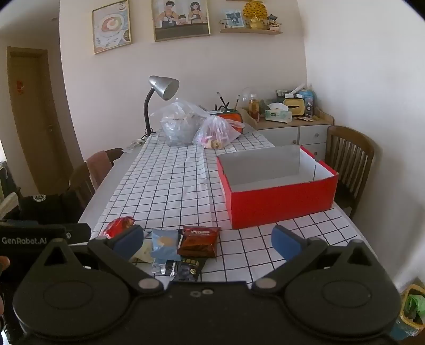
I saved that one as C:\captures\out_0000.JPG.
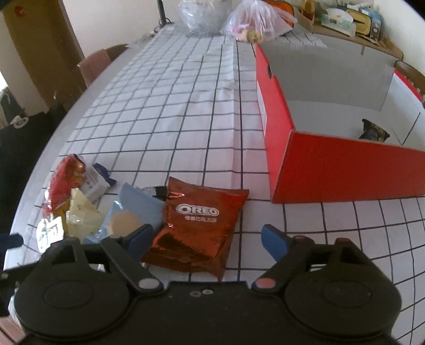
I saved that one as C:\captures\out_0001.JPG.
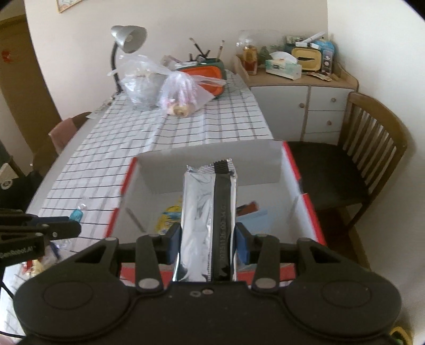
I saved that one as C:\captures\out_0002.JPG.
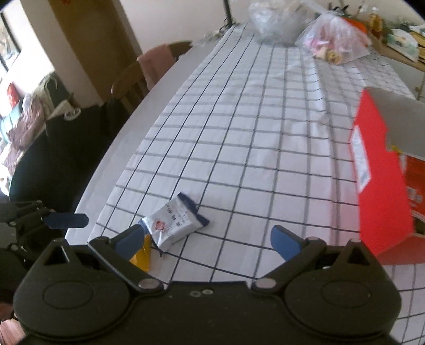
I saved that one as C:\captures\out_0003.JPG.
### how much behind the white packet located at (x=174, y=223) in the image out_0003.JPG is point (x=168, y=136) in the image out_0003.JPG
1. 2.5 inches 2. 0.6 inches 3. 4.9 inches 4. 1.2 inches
3

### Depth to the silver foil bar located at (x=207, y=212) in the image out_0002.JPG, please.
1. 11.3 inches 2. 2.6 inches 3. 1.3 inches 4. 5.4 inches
4

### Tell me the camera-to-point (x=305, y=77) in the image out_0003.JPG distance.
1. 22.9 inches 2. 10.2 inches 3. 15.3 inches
3

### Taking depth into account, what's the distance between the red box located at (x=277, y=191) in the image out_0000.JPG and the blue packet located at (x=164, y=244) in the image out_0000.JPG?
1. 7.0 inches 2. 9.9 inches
2

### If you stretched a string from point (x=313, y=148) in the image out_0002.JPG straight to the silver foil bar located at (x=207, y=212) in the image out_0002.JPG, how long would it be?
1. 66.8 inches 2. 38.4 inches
2

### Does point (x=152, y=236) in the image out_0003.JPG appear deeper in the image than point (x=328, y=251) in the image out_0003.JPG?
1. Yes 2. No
1

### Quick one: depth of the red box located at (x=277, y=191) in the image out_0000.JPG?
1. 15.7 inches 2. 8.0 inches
1

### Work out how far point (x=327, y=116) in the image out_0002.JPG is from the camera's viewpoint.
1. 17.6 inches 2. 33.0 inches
2

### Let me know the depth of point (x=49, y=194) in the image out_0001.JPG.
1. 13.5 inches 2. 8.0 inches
2

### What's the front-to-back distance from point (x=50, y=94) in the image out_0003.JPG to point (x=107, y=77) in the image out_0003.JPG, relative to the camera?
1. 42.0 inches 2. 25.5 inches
2

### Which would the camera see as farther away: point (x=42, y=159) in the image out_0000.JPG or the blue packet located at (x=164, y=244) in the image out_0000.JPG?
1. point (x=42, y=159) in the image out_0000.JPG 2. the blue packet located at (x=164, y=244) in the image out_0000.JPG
1

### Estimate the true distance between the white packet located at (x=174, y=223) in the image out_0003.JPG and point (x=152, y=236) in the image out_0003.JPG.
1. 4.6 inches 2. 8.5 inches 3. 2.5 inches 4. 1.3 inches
4

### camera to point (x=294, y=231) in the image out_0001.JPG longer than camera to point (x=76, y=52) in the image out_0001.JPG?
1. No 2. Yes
1

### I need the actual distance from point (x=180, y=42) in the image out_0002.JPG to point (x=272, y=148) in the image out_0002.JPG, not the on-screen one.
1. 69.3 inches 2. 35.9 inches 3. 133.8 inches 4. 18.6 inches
2

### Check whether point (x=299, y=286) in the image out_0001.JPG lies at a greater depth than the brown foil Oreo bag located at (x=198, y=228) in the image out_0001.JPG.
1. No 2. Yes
1

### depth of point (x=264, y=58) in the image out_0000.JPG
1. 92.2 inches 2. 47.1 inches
2

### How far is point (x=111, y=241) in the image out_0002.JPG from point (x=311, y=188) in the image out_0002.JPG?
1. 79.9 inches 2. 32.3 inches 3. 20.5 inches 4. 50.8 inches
2

